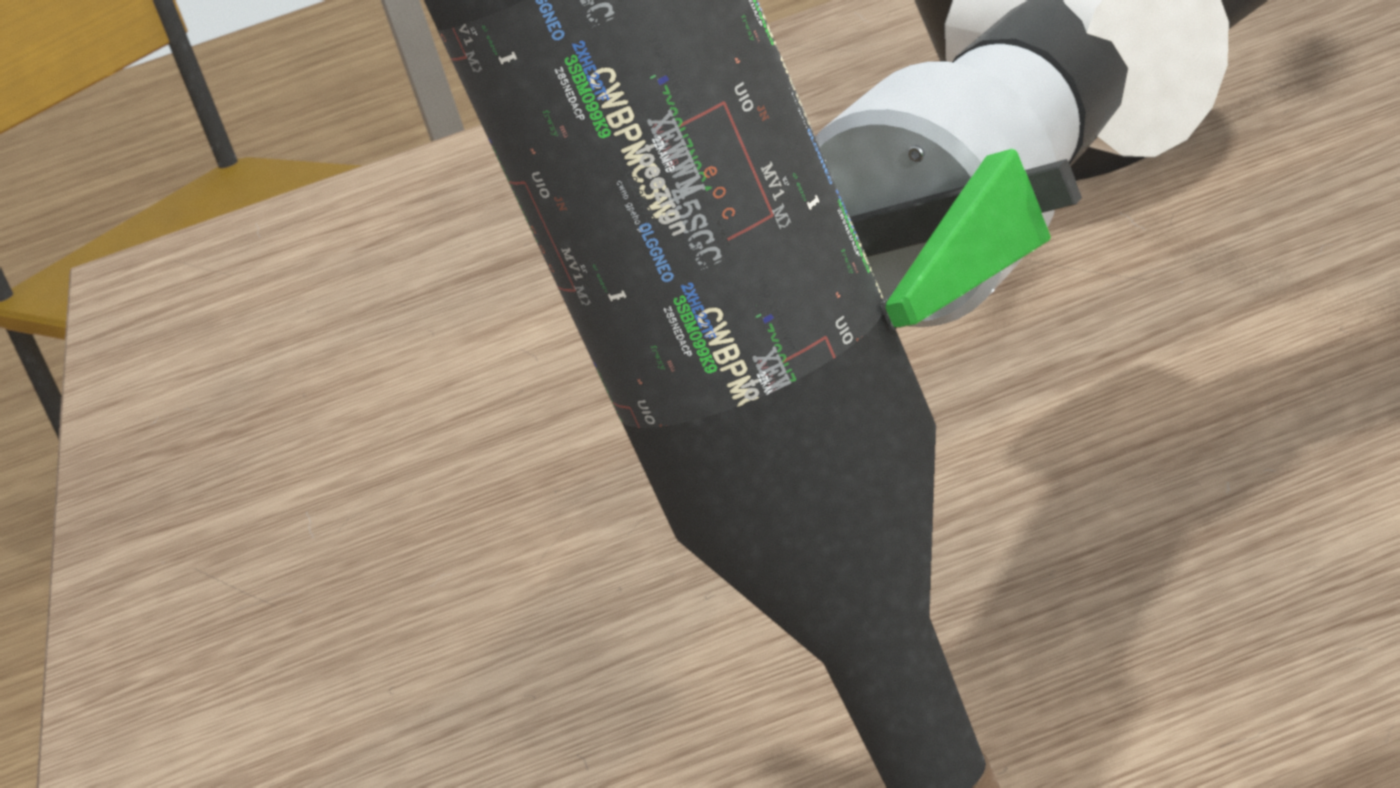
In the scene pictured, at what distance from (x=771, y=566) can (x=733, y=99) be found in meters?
0.119

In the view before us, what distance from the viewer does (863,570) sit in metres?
0.535

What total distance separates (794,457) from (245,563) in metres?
0.405

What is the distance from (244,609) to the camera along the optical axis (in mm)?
825

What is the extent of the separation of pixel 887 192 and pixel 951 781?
170 millimetres

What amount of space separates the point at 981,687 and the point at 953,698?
8.9 cm

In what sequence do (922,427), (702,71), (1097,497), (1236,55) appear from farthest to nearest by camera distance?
(1236,55) → (1097,497) → (922,427) → (702,71)

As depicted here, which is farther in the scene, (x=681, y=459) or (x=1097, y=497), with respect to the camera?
(x=1097, y=497)

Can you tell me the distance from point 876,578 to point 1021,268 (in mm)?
387

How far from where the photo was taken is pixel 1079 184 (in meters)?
0.959

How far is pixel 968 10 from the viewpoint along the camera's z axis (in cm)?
74.1

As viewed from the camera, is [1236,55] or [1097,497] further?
[1236,55]

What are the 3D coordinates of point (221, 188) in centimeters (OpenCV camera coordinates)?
(-63.9, -27.4, 279.0)

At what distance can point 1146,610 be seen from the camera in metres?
0.667

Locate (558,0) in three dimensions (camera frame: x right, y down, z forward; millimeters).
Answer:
(-33, -91, 483)

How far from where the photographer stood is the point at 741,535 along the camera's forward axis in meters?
0.527

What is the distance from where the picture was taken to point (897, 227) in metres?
0.608

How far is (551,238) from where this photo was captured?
516 mm

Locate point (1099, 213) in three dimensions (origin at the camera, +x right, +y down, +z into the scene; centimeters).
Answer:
(17.7, -8.0, 92.7)

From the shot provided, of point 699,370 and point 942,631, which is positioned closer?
point 699,370

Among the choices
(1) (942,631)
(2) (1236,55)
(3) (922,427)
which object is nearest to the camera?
(3) (922,427)

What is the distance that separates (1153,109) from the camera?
714 mm
